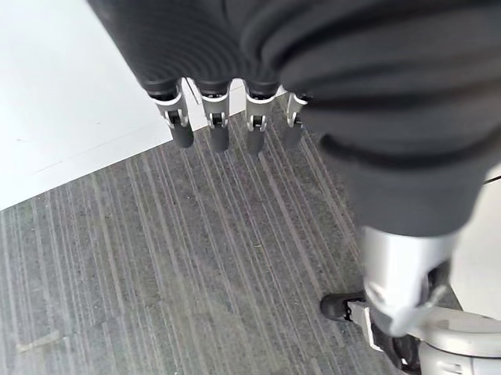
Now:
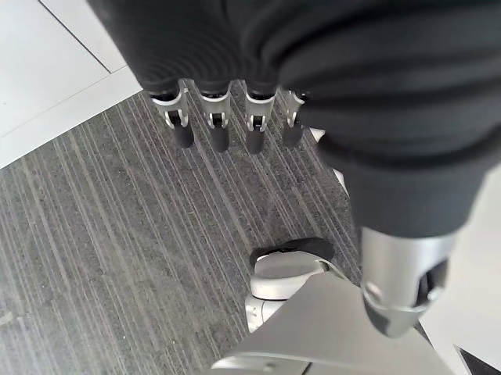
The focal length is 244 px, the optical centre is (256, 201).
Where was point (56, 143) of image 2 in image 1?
[129, 163]
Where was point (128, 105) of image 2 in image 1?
[204, 132]
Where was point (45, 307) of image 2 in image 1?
[95, 329]
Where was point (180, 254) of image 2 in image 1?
[243, 289]
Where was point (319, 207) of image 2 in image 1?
hidden
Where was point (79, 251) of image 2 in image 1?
[138, 274]
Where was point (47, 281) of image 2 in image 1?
[101, 301]
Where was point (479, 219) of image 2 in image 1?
out of view
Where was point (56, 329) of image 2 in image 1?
[104, 355]
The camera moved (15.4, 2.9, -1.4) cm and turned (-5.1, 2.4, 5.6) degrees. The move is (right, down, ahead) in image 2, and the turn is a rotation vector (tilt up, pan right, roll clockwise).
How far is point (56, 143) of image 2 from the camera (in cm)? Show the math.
Same point in image 1: (129, 163)
Lens distortion: small
With the camera's turn undone = (129, 163) rotated by (5.1, -2.4, -5.6) degrees = (109, 153)
Parallax in x = 109 - 56 = 53 px
Pixels from centre = 109 - 256 = -147 px
Depth = (focal length * move right - pixels from centre * move ahead) / parallax = (244 * 15.4 - (-147) * (-1.4)) / 53 = (3757.6 - 205.8) / 53 = 3551.8 / 53 = 67.0 cm
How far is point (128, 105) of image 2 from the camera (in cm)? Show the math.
Same point in image 1: (204, 132)
Lens distortion: small
With the camera's turn undone = (204, 132) rotated by (5.1, -2.4, -5.6) degrees = (184, 113)
Parallax in x = 184 - 128 = 56 px
Pixels from centre = 184 - 256 = -72 px
Depth = (focal length * move right - pixels from centre * move ahead) / parallax = (244 * 15.4 - (-72) * (-1.4)) / 56 = (3757.6 - 100.8) / 56 = 3656.8 / 56 = 65.3 cm
